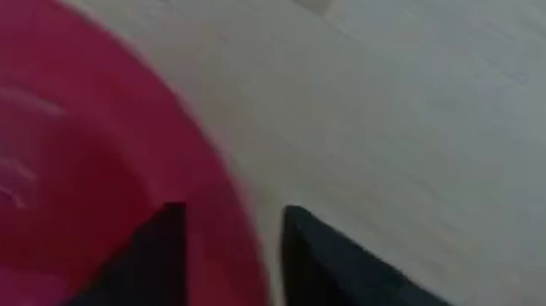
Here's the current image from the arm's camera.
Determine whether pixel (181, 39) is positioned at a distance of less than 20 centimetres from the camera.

yep

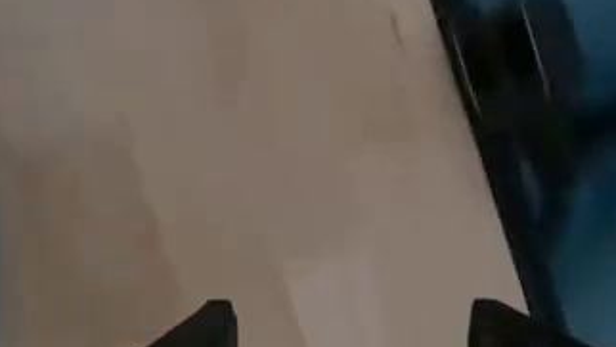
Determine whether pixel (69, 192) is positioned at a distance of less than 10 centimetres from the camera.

nope

